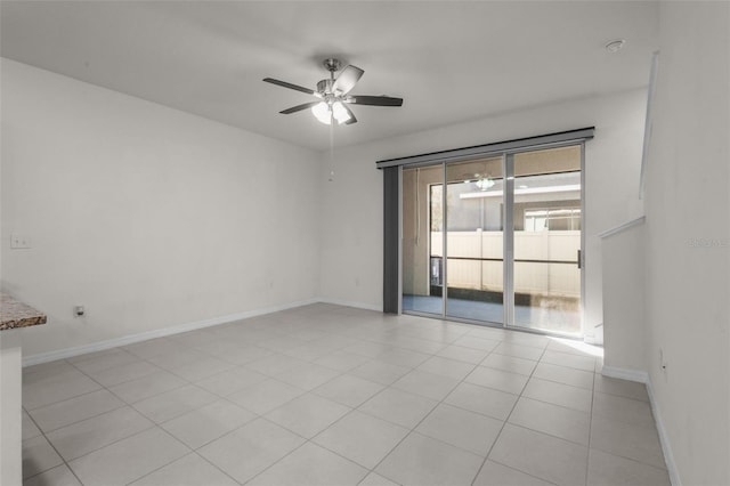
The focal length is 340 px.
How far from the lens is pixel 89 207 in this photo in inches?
139

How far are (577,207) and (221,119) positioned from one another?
184 inches

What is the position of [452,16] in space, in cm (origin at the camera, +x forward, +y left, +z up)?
(247, -64, 165)

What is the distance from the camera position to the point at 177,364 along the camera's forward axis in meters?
3.19

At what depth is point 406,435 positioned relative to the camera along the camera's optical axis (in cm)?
206

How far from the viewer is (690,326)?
4.23 ft

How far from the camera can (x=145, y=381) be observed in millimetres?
2809

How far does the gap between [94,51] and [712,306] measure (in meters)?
4.32

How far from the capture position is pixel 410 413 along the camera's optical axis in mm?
2311

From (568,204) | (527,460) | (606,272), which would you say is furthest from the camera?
(568,204)

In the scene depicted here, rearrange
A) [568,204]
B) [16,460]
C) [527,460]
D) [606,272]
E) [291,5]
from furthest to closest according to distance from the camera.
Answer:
[568,204]
[606,272]
[291,5]
[527,460]
[16,460]

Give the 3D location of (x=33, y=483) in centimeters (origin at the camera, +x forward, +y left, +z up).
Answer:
(166, 162, -117)

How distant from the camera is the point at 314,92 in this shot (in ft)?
9.61

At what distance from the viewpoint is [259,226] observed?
208 inches

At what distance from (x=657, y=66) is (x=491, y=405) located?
2.42 metres

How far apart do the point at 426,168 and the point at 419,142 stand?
16.0 inches

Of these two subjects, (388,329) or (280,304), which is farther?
(280,304)

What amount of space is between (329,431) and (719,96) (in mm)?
2304

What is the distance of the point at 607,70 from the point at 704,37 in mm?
2607

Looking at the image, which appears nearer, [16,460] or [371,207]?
[16,460]

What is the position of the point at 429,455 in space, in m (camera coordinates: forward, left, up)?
(1.87, -0.35, -1.17)

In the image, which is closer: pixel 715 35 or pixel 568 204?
pixel 715 35

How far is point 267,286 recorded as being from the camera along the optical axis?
5383 mm
